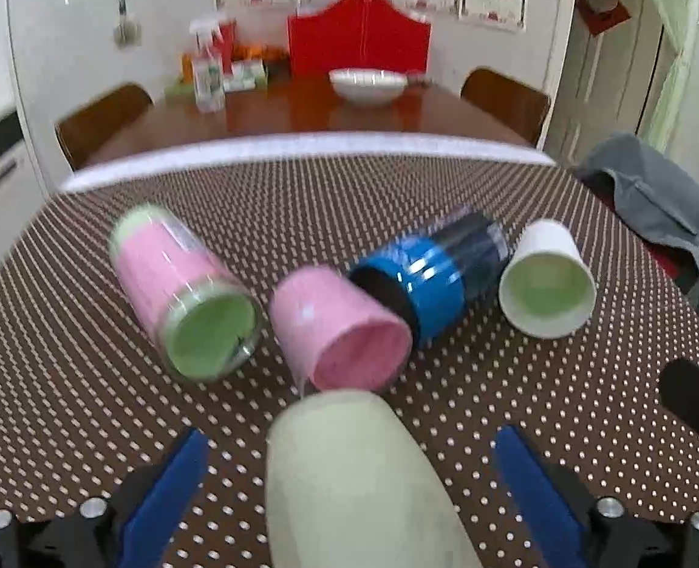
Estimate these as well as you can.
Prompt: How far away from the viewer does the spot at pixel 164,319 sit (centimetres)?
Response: In camera coordinates, the spot at pixel 164,319 has a depth of 18.9 centimetres.

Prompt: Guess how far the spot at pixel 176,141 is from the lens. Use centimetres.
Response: The depth at the spot at pixel 176,141 is 56.8 centimetres.

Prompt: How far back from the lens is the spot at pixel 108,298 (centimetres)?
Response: The spot at pixel 108,298 has a depth from the camera of 27.8 centimetres.

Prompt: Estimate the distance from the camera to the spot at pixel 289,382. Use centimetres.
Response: Judging by eye, the spot at pixel 289,382 is 22.9 centimetres from the camera.

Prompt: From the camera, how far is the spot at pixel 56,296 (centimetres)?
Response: In camera coordinates, the spot at pixel 56,296 has a depth of 27.6 centimetres.

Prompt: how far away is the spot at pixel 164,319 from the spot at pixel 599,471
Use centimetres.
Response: Measured in 3D, the distance from the spot at pixel 599,471 to the spot at pixel 164,319 is 28.5 centimetres.

